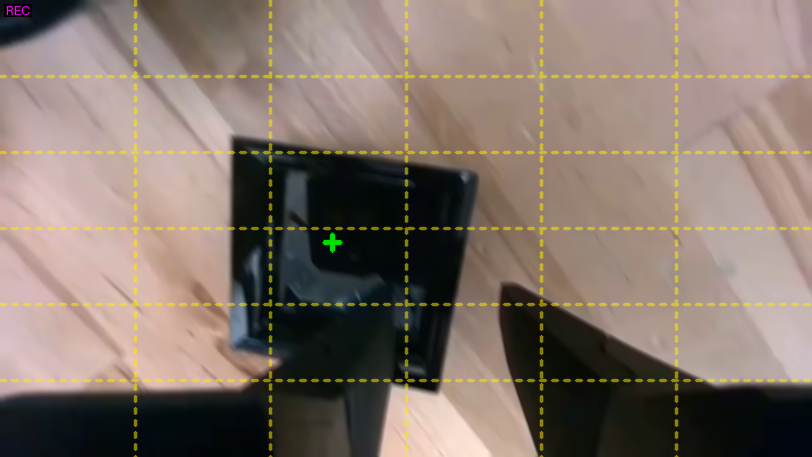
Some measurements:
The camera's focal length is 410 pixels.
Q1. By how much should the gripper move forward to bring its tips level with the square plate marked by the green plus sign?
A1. 0.5 inches.

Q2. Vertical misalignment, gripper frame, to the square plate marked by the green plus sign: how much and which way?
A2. Up: 0.4 inches.

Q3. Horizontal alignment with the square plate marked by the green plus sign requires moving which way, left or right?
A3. Left.

